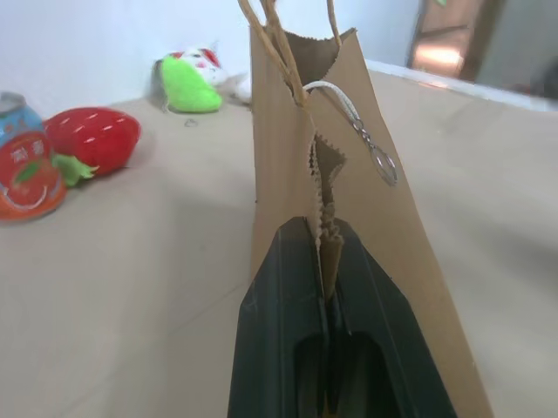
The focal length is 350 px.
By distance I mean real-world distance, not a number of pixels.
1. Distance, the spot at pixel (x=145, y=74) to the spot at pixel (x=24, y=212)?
Approximately 322 mm.
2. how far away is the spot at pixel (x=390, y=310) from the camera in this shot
Approximately 63 mm.
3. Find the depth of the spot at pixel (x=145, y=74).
Approximately 512 mm.
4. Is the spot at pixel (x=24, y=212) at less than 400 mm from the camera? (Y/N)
Y.
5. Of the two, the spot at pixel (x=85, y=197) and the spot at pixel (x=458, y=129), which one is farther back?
The spot at pixel (x=458, y=129).
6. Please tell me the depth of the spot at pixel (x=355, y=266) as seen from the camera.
Approximately 69 mm.
